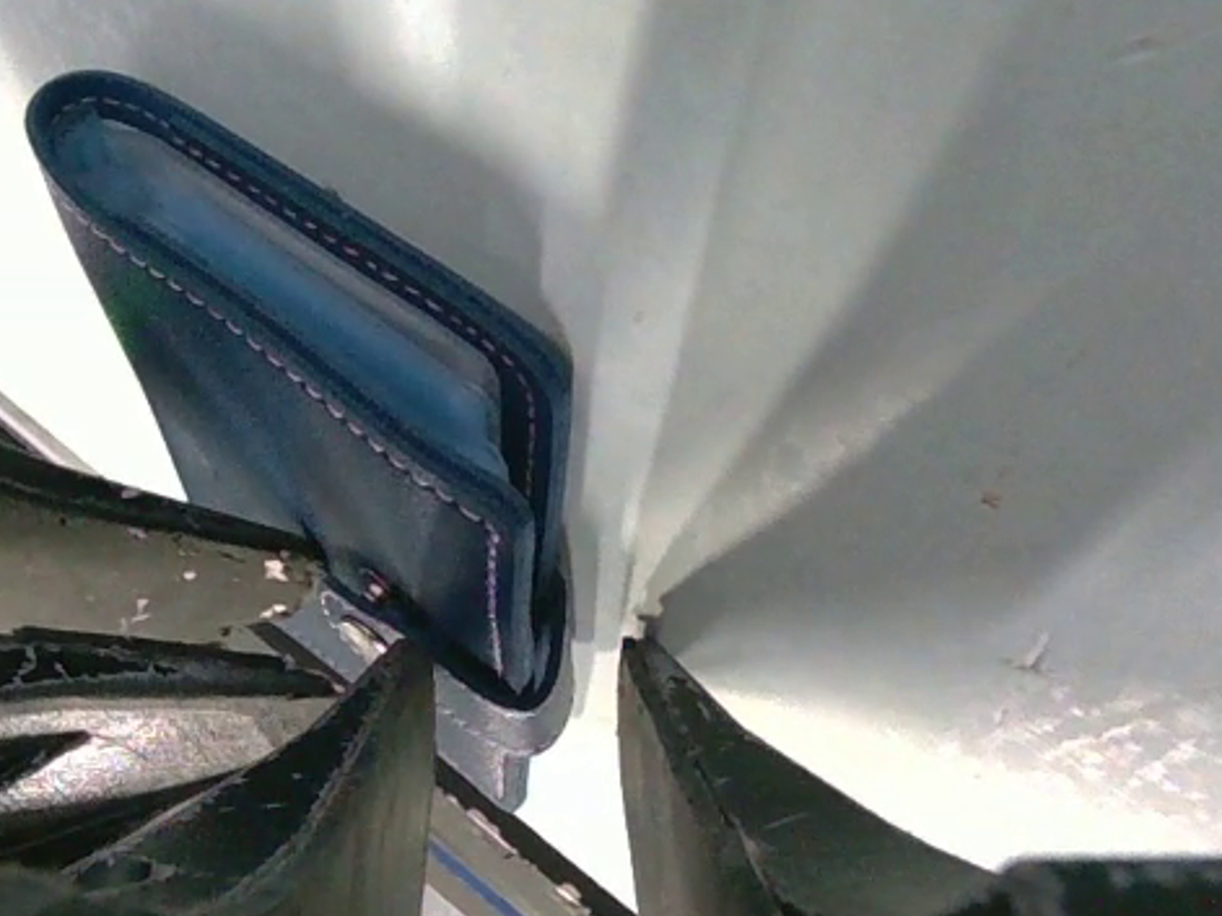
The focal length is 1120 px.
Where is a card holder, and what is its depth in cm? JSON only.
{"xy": [356, 393], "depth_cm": 11.2}
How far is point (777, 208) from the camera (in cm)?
8.0
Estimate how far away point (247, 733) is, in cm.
14.5
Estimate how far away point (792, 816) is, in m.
0.087
